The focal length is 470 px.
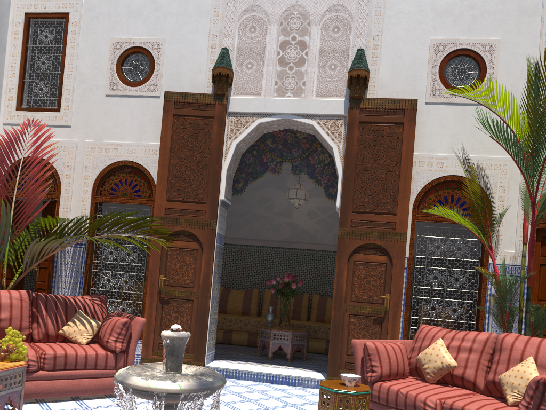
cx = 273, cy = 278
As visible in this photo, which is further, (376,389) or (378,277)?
(378,277)

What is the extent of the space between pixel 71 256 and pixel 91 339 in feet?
4.60

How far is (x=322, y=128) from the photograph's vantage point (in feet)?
13.5

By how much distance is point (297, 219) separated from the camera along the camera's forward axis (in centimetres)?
645

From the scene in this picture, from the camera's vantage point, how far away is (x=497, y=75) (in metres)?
3.91

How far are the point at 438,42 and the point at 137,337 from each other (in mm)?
3470

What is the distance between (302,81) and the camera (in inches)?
164

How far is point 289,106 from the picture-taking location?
4.15m

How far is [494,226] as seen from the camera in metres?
3.35

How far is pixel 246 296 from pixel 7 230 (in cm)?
335

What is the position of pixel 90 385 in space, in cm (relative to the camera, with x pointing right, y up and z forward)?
(-122, -71, 313)

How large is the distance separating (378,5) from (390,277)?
2.37 meters

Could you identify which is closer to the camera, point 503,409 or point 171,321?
point 503,409

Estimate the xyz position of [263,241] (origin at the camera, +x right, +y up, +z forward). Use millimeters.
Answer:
(-130, 526, 6504)

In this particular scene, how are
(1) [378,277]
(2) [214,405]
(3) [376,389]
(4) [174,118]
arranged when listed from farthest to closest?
(4) [174,118], (1) [378,277], (3) [376,389], (2) [214,405]

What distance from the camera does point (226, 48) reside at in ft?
13.8

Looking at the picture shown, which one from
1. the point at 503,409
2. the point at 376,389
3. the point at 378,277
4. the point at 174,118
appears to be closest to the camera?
the point at 503,409

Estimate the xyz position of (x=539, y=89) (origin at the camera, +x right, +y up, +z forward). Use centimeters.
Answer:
(161, 114, 282)

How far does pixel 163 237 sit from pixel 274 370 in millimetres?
1601

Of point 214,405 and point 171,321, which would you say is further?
point 171,321

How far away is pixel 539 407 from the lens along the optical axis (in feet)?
6.96

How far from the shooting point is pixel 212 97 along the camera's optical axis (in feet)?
13.7

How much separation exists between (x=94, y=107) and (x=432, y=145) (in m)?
3.13
